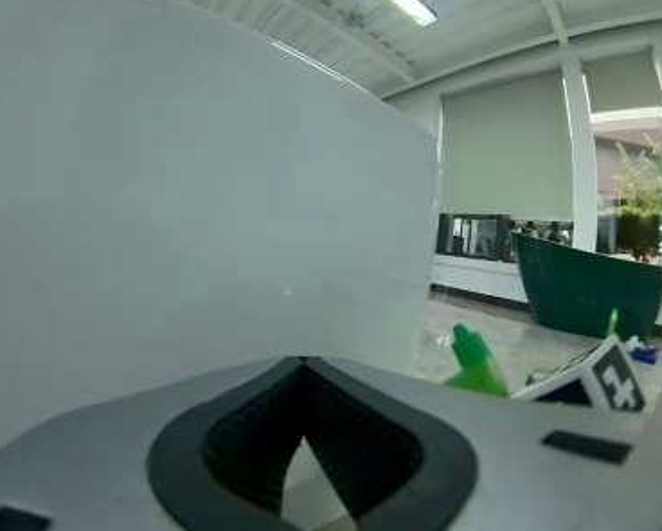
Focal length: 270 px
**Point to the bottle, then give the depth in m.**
column 477, row 364, 0.247m

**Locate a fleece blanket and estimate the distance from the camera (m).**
I can't answer that: there isn't a fleece blanket in the photo.

